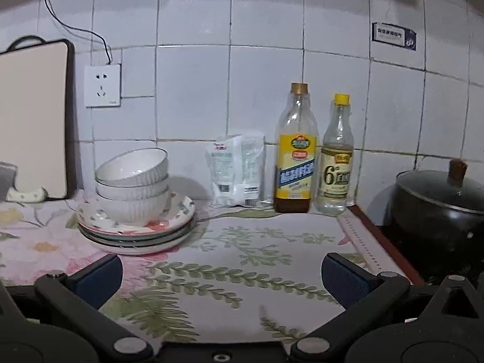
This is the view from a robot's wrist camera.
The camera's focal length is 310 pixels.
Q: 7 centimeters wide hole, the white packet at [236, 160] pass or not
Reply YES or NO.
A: NO
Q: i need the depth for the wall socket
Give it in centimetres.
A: I'd estimate 61.1 centimeters.
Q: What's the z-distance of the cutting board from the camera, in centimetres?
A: Approximately 59.0 centimeters.
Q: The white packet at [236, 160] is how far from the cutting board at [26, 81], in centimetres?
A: About 52.3 centimeters apart.
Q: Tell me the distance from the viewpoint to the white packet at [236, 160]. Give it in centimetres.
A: Estimated at 62.6 centimeters.
